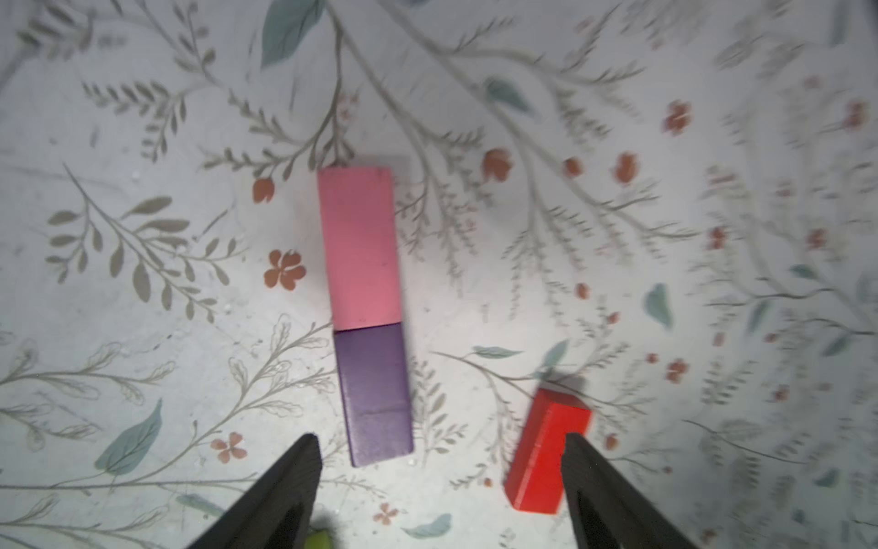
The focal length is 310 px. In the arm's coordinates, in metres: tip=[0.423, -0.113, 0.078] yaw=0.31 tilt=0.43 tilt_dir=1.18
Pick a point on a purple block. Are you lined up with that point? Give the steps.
Purple block: at (375, 394)
Spot straight below the gripper: (411, 381)
Gap right in the picture ≈ -0.016 m
Gap up in the picture ≈ -0.003 m
Picture right, in the arm's axes = (cos(yaw), sin(yaw)) = (cos(0.31), sin(0.31)) = (0.952, 0.305)
Picture up, in the arm's axes = (-sin(yaw), cos(yaw)) = (-0.305, 0.952)
Move = gap right · picture right + gap up · picture up = -0.016 · (0.952, 0.305) + (-0.003) · (-0.305, 0.952) = (-0.014, -0.008) m
New position = tip + move = (0.423, -0.113) + (-0.014, -0.008) = (0.409, -0.121) m
Distance to move = √((-0.014)² + (-0.008)²) = 0.016 m
Lined up (within 0.02 m)? 0.016 < 0.02, so yes
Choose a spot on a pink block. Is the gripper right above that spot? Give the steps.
Pink block: at (358, 247)
Spot straight below the gripper: (411, 381)
Gap right in the picture ≈ -0.020 m
Gap up in the picture ≈ 0.056 m
Picture right, in the arm's axes = (cos(yaw), sin(yaw)) = (cos(0.31), sin(0.31)) = (0.952, 0.305)
Picture up, in the arm's axes = (-sin(yaw), cos(yaw)) = (-0.305, 0.952)
Move = gap right · picture right + gap up · picture up = -0.020 · (0.952, 0.305) + 0.056 · (-0.305, 0.952) = (-0.036, 0.047) m
New position = tip + move = (0.423, -0.113) + (-0.036, 0.047) = (0.387, -0.066) m
Distance to move = √((-0.036)² + 0.047²) = 0.059 m
Lined up (within 0.02 m)? 0.059 ≥ 0.02, so no
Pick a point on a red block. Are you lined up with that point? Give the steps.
Red block: at (542, 451)
Spot straight below the gripper: (411, 381)
Gap right in the picture ≈ 0.069 m
Gap up in the picture ≈ -0.046 m
Picture right, in the arm's axes = (cos(yaw), sin(yaw)) = (cos(0.31), sin(0.31)) = (0.952, 0.305)
Picture up, in the arm's axes = (-sin(yaw), cos(yaw)) = (-0.305, 0.952)
Move = gap right · picture right + gap up · picture up = 0.069 · (0.952, 0.305) + (-0.046) · (-0.305, 0.952) = (0.080, -0.023) m
New position = tip + move = (0.423, -0.113) + (0.080, -0.023) = (0.503, -0.136) m
Distance to move = √(0.080² + (-0.023)²) = 0.083 m
Lined up (within 0.02 m)? 0.083 ≥ 0.02, so no
